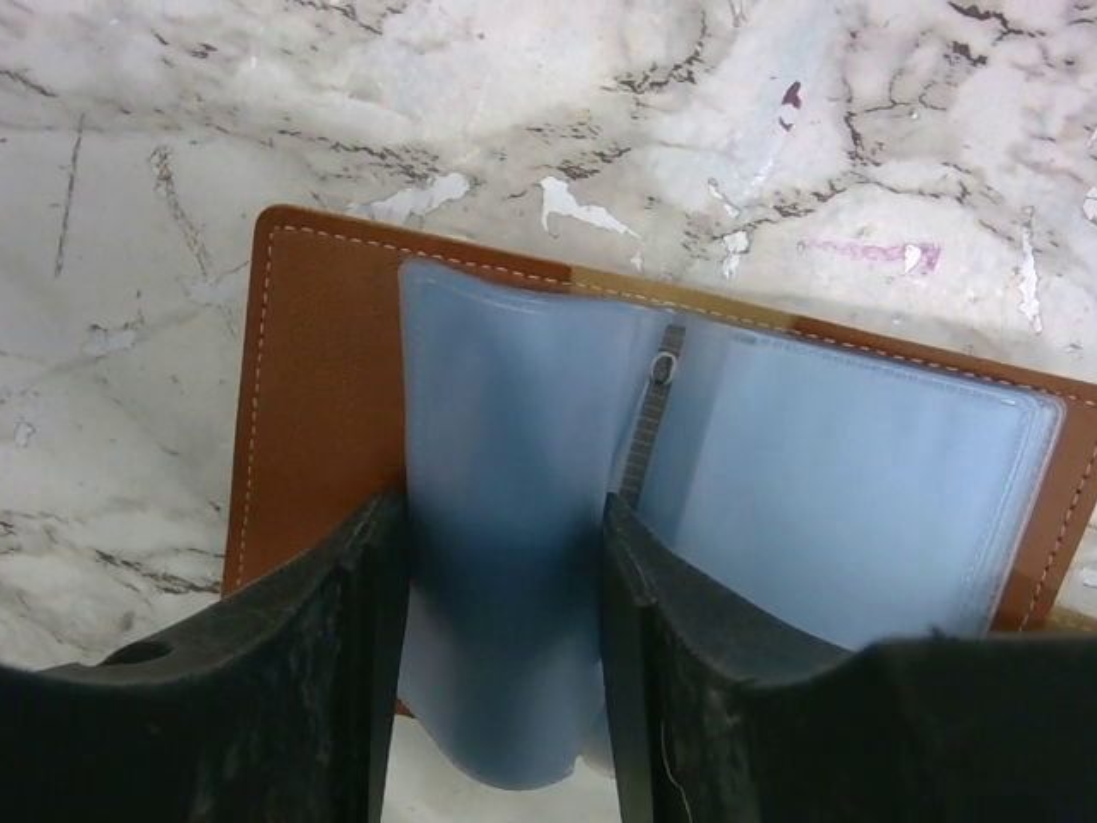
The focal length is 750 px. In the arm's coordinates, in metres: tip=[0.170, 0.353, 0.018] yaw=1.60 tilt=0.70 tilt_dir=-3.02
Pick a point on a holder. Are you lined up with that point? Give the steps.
Holder: at (311, 378)
Where the gripper would land, going straight down: (499, 510)
Offset right in the picture ≈ -0.037 m
Offset up in the picture ≈ 0.026 m
Picture right, in the arm's axes = (cos(yaw), sin(yaw)) = (cos(1.60), sin(1.60)) = (-0.029, 1.000)
Picture up, in the arm's axes = (-sin(yaw), cos(yaw)) = (-1.000, -0.029)
Move = offset right * picture right + offset up * picture up = -0.037 * (-0.029, 1.000) + 0.026 * (-1.000, -0.029) = (-0.025, -0.038) m
Target = tip + move = (0.170, 0.353) + (-0.025, -0.038) = (0.145, 0.315) m
Distance to move = sqrt((-0.025)^2 + (-0.038)^2) = 0.045 m
Lined up (within 0.02 m)? 0.045 >= 0.02, so no
